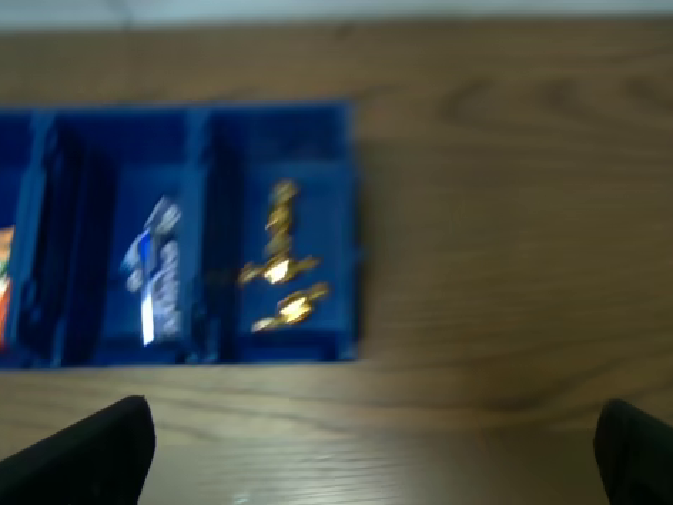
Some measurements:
For the fingers to line up with the blue tray near <62, 173>, the hand should shift 0.214m left.
The forward offset of the blue tray near <62, 173> from the gripper's fingertips along the gripper's pointing direction is 0.219m.
